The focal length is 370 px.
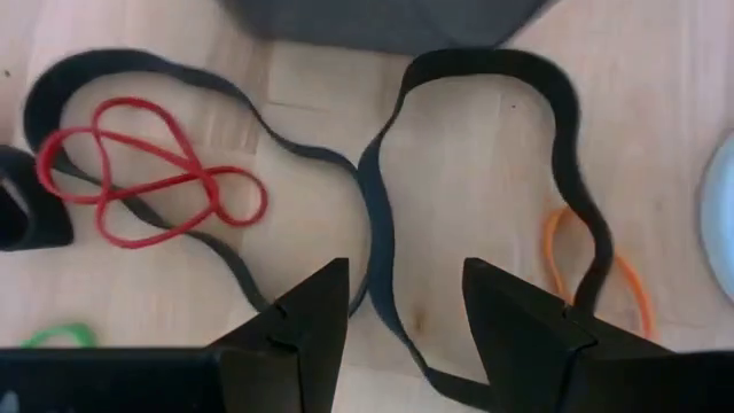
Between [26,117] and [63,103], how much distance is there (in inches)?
0.53

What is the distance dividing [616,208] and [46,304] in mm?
225

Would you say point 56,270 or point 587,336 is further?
point 56,270

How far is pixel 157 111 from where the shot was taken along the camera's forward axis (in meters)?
0.144

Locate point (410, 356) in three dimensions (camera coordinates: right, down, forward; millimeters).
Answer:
(16, 57, 141)

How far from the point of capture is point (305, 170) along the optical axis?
0.145 meters

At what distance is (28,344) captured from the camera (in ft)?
0.449

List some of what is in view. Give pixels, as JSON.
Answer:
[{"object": "big black band", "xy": [390, 218]}, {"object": "thin orange band", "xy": [635, 285]}, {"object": "tangled red band", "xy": [150, 172]}]

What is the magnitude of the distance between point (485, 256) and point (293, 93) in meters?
0.100

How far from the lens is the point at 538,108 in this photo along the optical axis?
0.150 m

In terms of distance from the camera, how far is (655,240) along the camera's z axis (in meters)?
0.148

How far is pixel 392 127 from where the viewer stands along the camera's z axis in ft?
0.484

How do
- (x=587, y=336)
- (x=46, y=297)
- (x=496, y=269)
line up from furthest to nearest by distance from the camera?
(x=46, y=297) → (x=496, y=269) → (x=587, y=336)

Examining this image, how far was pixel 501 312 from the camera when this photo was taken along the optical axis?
0.081 m

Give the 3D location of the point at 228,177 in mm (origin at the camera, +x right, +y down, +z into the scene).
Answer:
(-55, -12, 144)

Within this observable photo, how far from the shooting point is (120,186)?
0.142 meters

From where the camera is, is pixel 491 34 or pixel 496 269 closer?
pixel 496 269

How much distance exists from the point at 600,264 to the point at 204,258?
6.10 inches
